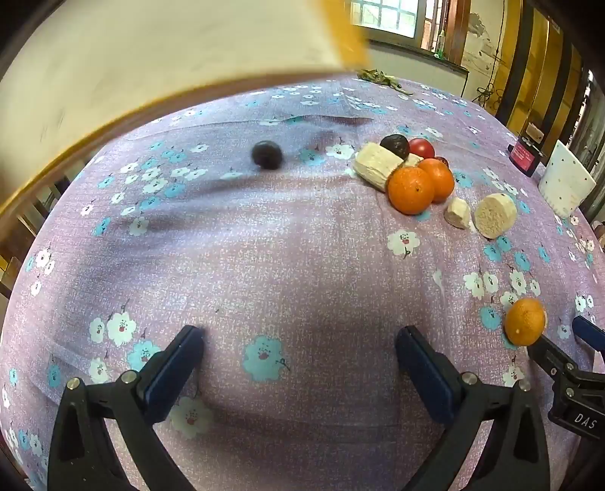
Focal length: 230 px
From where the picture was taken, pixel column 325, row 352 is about 10.6 centimeters away.
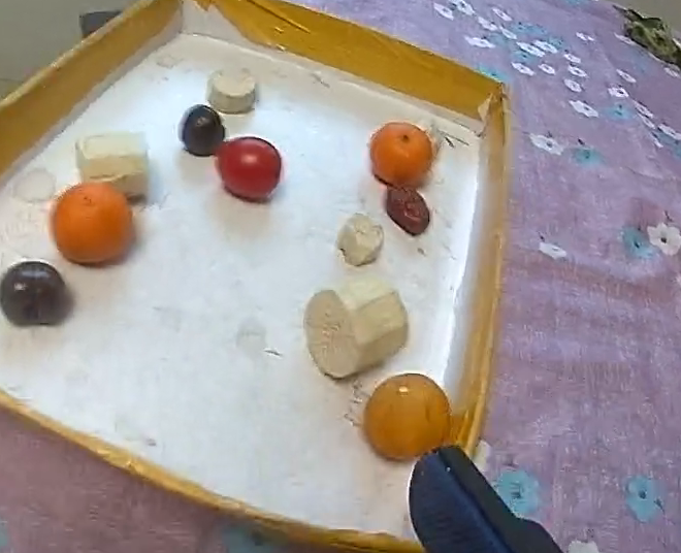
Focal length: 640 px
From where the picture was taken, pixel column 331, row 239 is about 30.7 centimeters away.
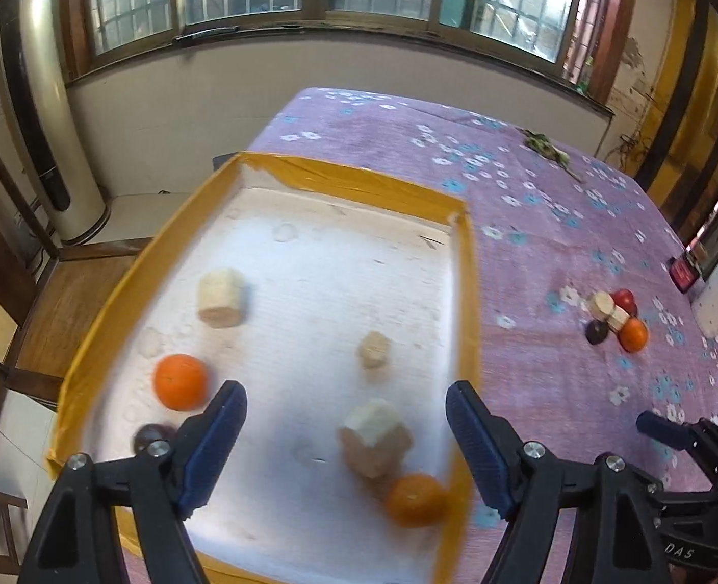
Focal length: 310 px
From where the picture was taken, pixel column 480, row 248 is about 29.7 centimeters away.
